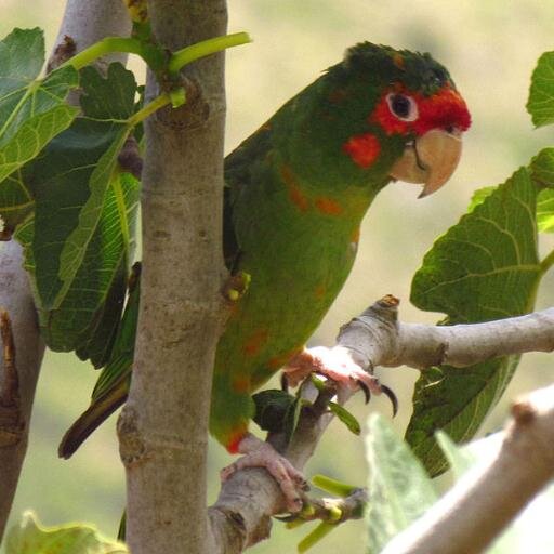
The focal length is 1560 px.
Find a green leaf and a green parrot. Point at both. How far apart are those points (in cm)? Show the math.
Green leaf: pixel (475, 294), depth ~ 71.1 cm
Green parrot: pixel (306, 227), depth ~ 71.3 cm
Difference across the image ~ 8.3 cm
Depth difference = 71.3 - 71.1 = 0.2 cm
Straight-line distance = sqrt(difference across the image**2 + depth difference**2) = sqrt(8.3**2 + 0.2**2) = 8.3 cm
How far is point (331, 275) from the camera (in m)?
0.722
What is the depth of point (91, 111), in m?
0.527
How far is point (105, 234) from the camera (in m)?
0.596
